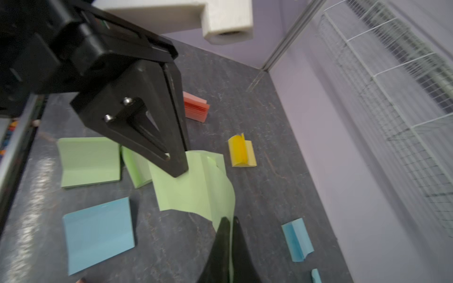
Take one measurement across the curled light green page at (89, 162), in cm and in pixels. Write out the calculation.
True size ≈ 7.6 cm
Edges: (87, 137), (91, 183)
Size in pixels = √((91 - 87)² + (183 - 137)²) = 46 px
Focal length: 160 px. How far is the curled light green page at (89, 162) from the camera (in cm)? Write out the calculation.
Depth = focal length × true size / size in pixels = 160 × 7.6 / 46 = 26.4 cm
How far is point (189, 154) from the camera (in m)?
0.111
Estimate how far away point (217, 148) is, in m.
0.438
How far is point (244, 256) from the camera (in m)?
0.065
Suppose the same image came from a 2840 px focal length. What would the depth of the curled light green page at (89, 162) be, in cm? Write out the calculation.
Depth = focal length × true size / size in pixels = 2840 × 7.6 / 46 = 469.2 cm
